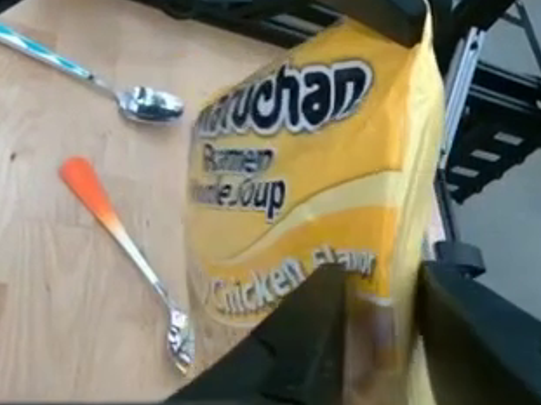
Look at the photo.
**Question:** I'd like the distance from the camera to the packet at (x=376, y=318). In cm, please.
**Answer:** 9.9 centimeters.

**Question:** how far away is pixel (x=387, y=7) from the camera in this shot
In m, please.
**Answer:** 0.096 meters.

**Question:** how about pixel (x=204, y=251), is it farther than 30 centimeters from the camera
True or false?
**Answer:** False.

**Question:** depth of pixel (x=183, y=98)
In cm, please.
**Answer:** 49.3 centimeters.

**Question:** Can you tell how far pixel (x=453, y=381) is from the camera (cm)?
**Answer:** 8.4 centimeters.

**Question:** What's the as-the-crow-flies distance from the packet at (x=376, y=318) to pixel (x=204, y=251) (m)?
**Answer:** 0.057 meters.

